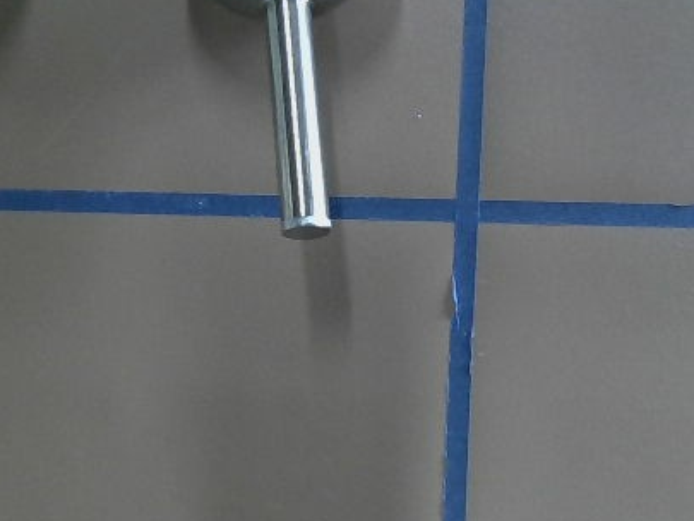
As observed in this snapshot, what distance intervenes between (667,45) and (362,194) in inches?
5.73

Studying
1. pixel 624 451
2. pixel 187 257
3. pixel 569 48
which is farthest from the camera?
pixel 187 257

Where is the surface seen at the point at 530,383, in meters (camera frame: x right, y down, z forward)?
(0.078, 0.052, 0.330)

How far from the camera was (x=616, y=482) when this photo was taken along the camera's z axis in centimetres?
31.9

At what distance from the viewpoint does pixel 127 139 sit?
37.3 cm

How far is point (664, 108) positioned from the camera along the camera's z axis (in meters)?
0.33

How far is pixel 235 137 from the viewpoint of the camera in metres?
0.36

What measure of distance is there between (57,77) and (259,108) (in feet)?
0.31

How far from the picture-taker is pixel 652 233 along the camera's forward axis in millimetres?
327

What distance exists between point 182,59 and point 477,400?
0.20 meters

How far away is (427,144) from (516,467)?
14.4cm

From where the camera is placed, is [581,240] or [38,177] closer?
[581,240]

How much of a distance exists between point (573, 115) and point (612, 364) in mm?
108

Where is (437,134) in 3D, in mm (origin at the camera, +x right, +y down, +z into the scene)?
(40, -55, 347)

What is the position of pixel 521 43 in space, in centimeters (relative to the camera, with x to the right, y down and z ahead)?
(7.6, -9.4, 34.5)

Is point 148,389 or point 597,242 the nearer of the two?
point 597,242

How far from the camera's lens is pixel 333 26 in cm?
36.0

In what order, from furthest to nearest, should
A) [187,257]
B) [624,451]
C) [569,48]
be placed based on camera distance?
[187,257] → [569,48] → [624,451]

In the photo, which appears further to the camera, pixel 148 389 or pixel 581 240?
pixel 148 389

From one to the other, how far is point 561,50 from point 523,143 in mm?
43

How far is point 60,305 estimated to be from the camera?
1.216 feet

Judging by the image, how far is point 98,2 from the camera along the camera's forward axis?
15.02 inches

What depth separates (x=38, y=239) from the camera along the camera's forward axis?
0.38m
